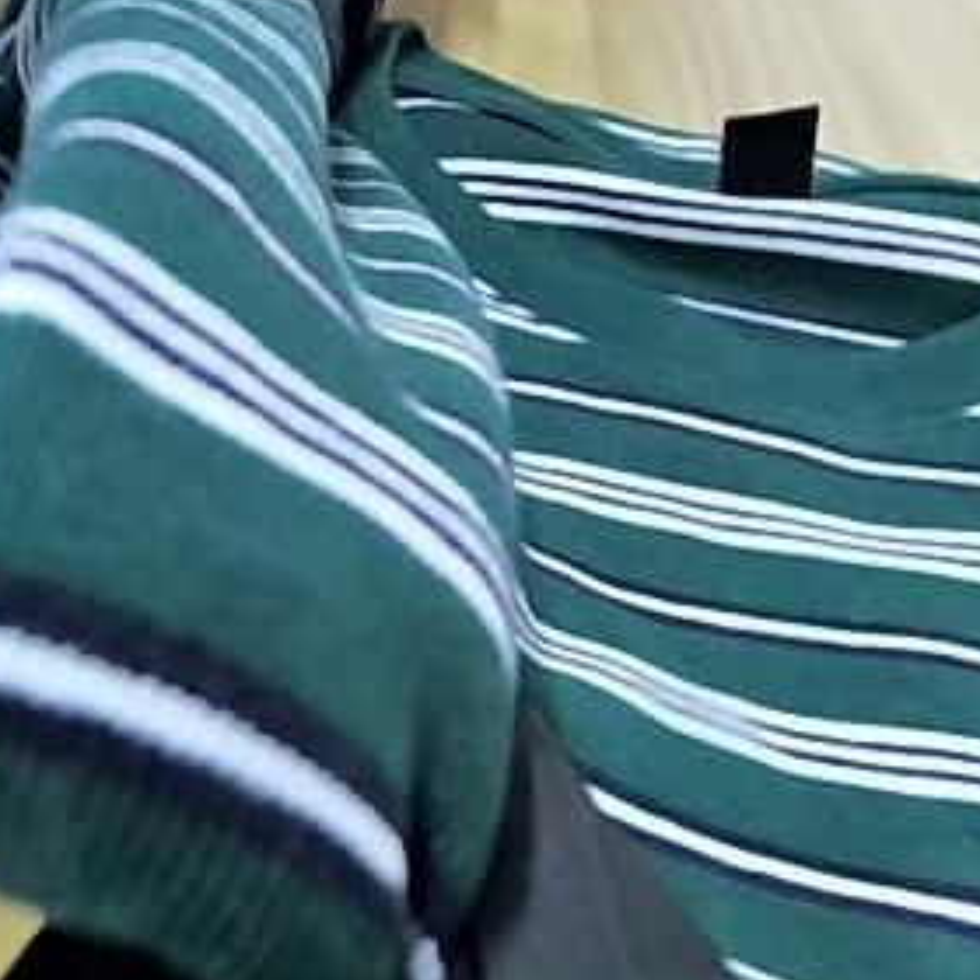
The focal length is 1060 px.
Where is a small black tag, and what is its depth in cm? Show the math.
Pixel: (771, 145)
Edges: (722, 150), (813, 150)
Apparent span = 813 - 722 = 91 px
Physical span: about 1.9 cm
Distance = focal length * physical span / apparent span = 1060 * 1.9 / 91 = 22.1 cm
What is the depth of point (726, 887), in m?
0.115
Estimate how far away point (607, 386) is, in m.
0.176
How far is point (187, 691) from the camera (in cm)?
5.7
